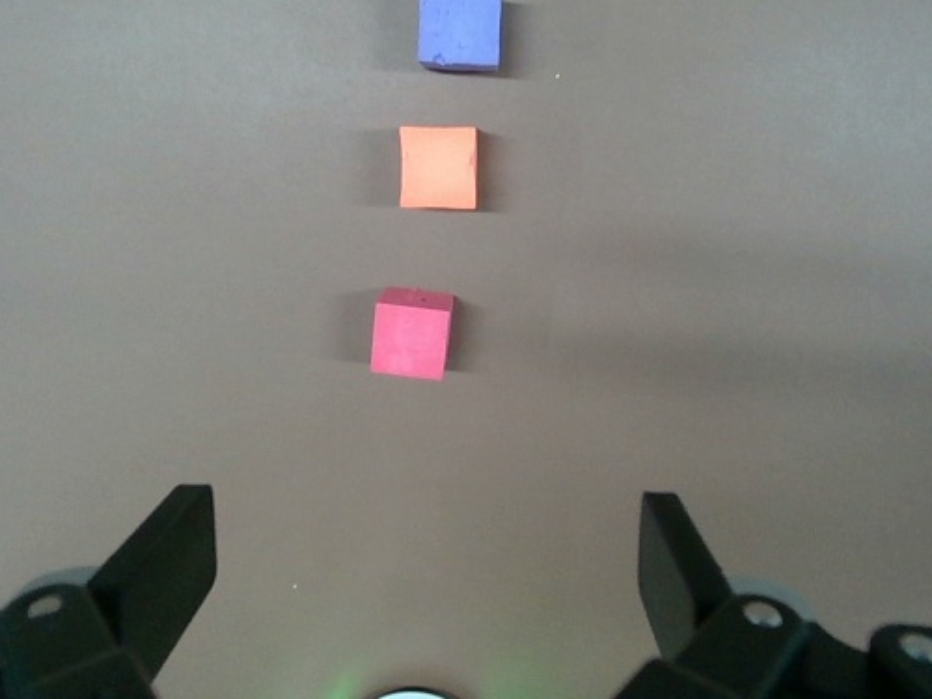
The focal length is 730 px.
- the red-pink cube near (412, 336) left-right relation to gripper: left
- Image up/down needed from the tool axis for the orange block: up
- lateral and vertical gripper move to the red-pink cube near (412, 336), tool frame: left 4.0 centimeters / down 3.7 centimeters
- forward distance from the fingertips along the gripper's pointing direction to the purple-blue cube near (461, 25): 39.5 centimeters
